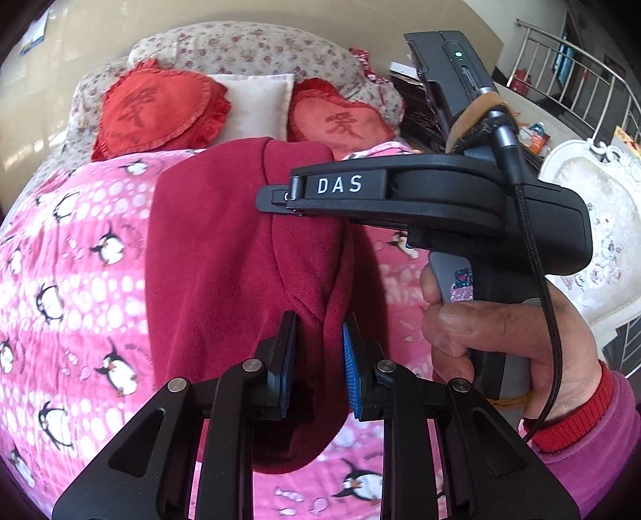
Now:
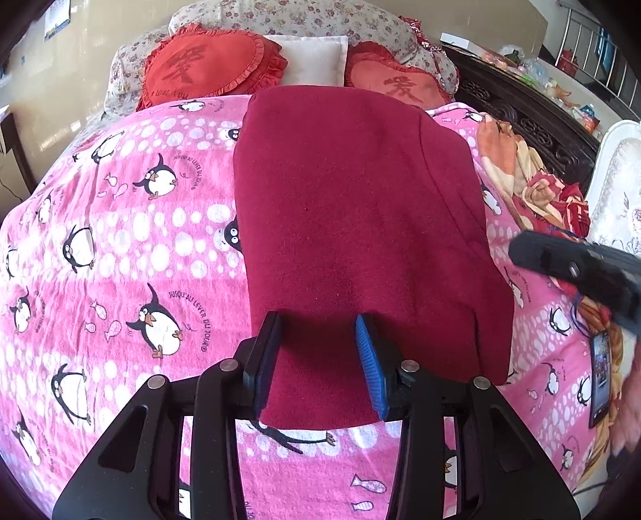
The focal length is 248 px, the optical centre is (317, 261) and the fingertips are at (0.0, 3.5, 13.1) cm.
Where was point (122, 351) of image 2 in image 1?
[93, 391]
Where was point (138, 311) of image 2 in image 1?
[102, 359]
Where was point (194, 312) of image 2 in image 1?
[145, 361]
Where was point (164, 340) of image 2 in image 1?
[124, 383]
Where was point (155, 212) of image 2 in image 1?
[109, 278]
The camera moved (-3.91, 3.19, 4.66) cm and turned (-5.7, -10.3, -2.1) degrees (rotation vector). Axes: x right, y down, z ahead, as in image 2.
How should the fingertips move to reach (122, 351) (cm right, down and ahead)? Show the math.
In image 1: (93, 391)
Lens distortion: too large to triangulate
Depth by eye ≈ 14.0 cm
Right of the camera ≈ -15.3 cm
Down from the camera ≈ 7.1 cm
Offset = (right, down, depth) − fingertips = (-15.3, 7.1, 14.0) − (0.0, 3.5, 13.1) = (-15.3, 3.6, 0.9) cm
Between the fingers? no
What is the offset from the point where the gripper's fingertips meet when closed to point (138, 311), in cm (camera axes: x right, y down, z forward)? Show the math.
In image 1: (102, 359)
Lens distortion: too large to triangulate
Depth by eye ≈ 15.9 cm
Right of the camera ≈ -14.4 cm
Down from the camera ≈ 4.0 cm
Offset = (right, down, depth) − fingertips = (-14.4, 4.0, 15.9) − (0.0, 3.5, 13.1) = (-14.4, 0.5, 2.8) cm
Between the fingers? no
